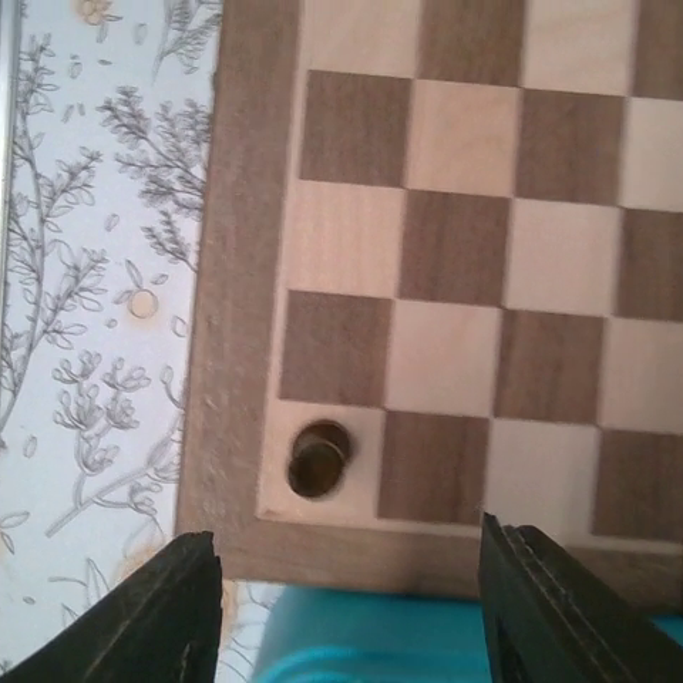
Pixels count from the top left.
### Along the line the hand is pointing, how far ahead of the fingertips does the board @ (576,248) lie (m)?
0.095 m

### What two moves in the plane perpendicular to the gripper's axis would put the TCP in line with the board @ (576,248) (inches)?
right: 2.3 in, then up: 0.9 in

